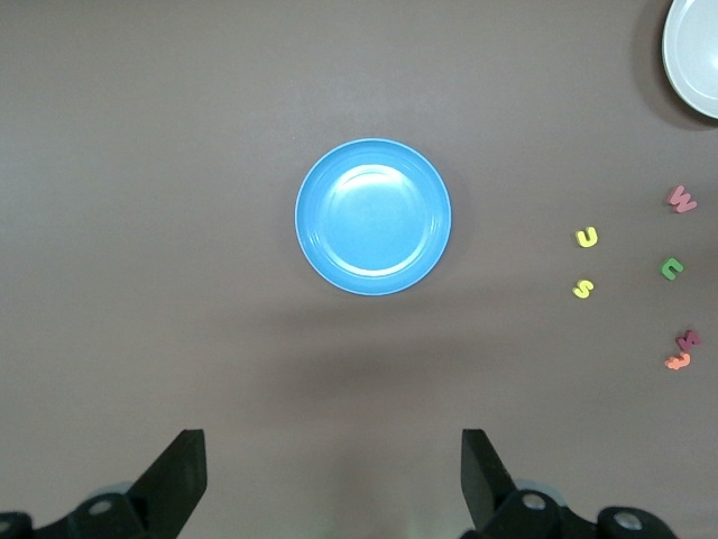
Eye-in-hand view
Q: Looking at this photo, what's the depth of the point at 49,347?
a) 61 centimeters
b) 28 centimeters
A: a
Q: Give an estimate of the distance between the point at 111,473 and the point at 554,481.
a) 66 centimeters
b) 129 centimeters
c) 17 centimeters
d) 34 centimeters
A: a
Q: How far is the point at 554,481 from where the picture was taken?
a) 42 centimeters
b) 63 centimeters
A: b
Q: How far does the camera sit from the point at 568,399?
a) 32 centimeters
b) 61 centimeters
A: b
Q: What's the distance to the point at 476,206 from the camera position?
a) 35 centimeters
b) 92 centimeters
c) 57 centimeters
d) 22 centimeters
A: c
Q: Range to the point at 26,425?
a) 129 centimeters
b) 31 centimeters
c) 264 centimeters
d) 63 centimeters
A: d
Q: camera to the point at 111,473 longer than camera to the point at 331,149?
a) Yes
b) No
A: a
